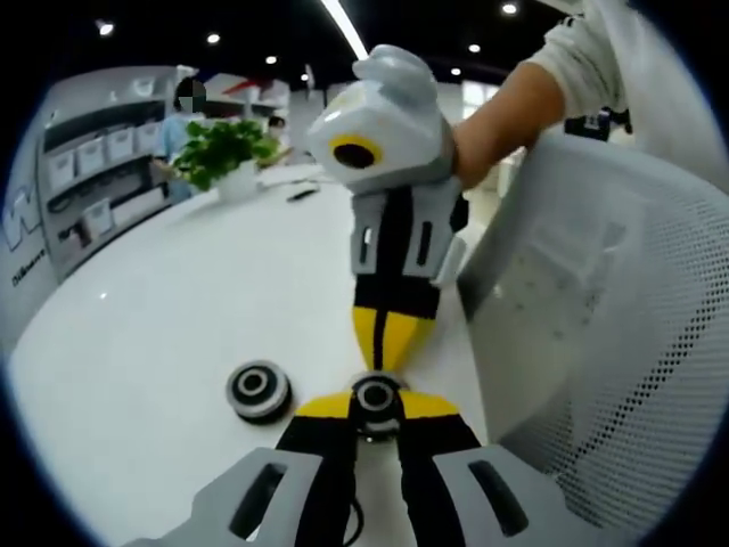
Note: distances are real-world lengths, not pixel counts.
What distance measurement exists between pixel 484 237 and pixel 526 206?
0.062 m

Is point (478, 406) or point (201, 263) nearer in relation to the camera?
point (478, 406)

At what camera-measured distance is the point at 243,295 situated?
235mm

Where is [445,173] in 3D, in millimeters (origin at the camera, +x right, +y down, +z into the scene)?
(45, -62, 128)

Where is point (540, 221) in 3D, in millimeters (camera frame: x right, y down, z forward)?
(152, -52, 173)

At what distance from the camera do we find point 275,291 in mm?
242

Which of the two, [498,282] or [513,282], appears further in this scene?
[498,282]

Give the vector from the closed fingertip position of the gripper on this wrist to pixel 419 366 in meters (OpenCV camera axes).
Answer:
(0.031, 0.002, 0.045)

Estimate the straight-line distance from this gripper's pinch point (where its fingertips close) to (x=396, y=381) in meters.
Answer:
0.021

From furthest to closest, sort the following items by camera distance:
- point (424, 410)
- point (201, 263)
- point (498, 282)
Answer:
point (201, 263)
point (498, 282)
point (424, 410)

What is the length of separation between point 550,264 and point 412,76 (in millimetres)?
166

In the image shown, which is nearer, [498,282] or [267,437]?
[267,437]

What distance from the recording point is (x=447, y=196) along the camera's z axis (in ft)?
0.428

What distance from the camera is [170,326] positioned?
18.8 cm

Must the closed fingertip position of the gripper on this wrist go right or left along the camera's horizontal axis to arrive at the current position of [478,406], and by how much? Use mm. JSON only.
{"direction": "right", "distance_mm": 66}

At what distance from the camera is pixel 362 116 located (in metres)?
0.096

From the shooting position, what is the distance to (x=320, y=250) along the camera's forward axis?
1.060ft

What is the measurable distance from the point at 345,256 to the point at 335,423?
0.243 meters

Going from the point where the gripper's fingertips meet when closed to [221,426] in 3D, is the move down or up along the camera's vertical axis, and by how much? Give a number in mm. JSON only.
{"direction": "down", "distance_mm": 36}

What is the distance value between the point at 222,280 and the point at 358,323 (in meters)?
0.207

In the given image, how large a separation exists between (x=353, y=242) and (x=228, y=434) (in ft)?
0.522

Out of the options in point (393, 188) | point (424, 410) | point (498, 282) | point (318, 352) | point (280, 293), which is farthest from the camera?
point (280, 293)

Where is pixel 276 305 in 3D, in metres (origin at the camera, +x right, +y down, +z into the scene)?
(-0.091, 0.025, 0.221)

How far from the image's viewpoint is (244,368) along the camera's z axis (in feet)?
0.445

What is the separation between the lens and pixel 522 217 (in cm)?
19.6

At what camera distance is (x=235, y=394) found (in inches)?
4.62

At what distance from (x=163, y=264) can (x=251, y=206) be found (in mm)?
327
